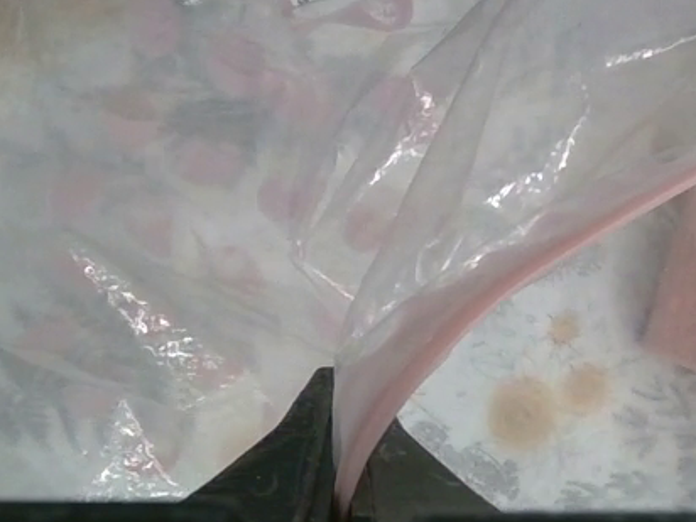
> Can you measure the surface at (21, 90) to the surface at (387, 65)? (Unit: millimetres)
Approximately 171 mm.
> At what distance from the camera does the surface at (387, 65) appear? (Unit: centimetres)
The surface at (387, 65) sits about 35.6 cm away.
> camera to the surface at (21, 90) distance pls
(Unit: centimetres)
Approximately 33.5 cm.
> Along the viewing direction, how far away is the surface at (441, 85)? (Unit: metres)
Depth: 0.341 m.
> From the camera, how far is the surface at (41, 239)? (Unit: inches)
13.2 in or so.
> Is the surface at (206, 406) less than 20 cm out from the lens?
no
